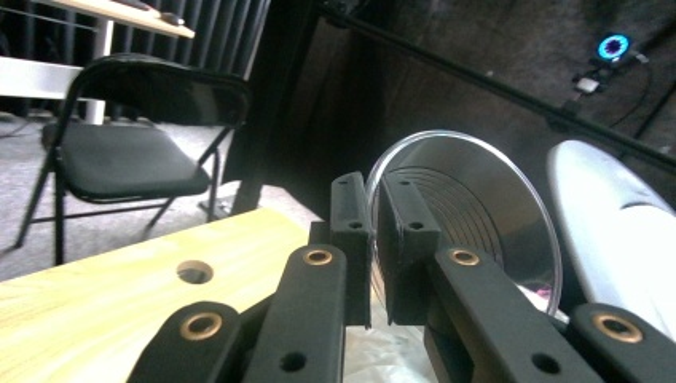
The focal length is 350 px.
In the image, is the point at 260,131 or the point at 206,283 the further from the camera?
the point at 260,131

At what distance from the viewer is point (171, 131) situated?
2.168 meters

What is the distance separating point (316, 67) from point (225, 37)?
1131mm

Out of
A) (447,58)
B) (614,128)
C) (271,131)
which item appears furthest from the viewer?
(271,131)

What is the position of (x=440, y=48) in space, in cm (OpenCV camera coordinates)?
(36.6, -51.1, 123.1)

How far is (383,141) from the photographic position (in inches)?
54.67

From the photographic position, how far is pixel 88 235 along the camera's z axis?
1213 millimetres

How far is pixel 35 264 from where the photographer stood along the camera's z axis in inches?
43.16

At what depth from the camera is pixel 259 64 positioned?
1354mm

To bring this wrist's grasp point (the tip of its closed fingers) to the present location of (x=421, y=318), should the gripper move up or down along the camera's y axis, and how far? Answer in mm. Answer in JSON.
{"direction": "down", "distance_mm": 23}

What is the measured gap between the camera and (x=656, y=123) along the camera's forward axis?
0.940m

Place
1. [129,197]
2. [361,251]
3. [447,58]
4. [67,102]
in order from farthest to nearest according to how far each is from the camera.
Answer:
[447,58], [129,197], [67,102], [361,251]

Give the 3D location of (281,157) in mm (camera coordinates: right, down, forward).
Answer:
(-266, -162, 1622)

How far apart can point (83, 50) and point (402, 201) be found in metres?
2.200

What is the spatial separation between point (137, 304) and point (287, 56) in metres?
1.102

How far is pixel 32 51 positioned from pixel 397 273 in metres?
2.194

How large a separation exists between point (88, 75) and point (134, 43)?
4.959ft

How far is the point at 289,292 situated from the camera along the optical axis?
62mm

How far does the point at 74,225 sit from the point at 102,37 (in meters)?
0.949

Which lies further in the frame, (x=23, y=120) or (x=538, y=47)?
(x=23, y=120)

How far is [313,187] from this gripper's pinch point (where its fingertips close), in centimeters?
151.4

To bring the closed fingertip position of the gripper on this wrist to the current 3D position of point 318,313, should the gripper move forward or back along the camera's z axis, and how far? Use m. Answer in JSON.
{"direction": "back", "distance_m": 0.056}

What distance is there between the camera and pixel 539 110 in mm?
1042

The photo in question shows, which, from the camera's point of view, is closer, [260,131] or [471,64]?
[471,64]

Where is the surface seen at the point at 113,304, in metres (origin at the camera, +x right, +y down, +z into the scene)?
(-0.256, 0.128, 0.392)

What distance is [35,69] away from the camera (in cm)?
154.2

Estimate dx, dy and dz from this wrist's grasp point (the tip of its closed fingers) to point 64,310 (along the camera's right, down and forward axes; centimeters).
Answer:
(-30.0, 11.8, 25.1)
